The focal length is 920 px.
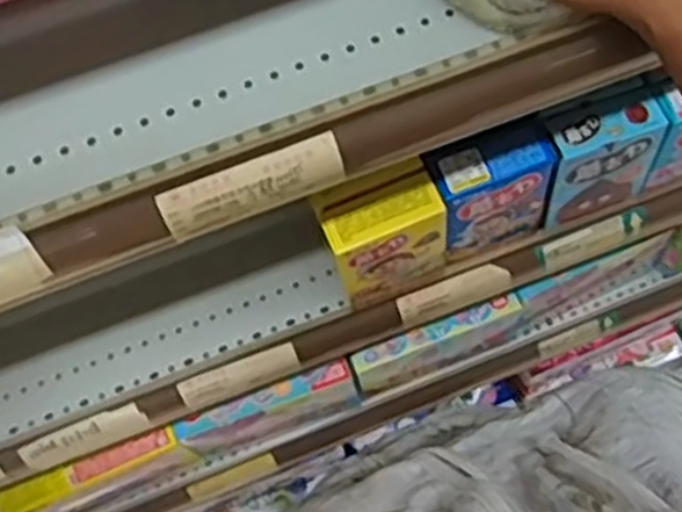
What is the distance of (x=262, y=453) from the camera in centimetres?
103.8

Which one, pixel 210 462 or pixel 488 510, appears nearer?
pixel 488 510

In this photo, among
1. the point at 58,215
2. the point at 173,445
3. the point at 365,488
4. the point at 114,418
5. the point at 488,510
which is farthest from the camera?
the point at 173,445

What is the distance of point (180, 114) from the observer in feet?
1.654

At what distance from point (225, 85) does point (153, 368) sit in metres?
0.333

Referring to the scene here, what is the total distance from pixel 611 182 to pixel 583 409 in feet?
1.206

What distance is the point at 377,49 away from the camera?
50.8 cm

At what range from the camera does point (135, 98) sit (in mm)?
512

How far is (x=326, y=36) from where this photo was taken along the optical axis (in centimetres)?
51.6

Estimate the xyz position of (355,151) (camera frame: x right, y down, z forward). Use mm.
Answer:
(8, -58, 505)

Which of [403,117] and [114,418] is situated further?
[114,418]

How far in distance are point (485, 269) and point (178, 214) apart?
14.12 inches

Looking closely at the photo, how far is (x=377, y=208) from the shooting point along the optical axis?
2.155 feet

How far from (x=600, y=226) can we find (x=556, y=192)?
9.0 centimetres

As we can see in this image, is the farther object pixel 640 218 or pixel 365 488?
pixel 640 218

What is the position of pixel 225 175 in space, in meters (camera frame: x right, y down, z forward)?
(-0.061, -0.043, 0.492)

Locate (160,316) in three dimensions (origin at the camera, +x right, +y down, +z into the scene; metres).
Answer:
(-0.153, 0.051, 0.792)

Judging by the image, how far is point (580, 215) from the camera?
2.518 feet

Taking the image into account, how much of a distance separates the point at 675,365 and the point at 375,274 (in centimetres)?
70.5

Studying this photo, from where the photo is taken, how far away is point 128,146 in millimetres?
500

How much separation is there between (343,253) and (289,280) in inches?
5.97

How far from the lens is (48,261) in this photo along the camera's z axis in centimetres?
49.0

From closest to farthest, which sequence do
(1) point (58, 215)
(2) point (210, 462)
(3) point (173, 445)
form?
1. (1) point (58, 215)
2. (3) point (173, 445)
3. (2) point (210, 462)
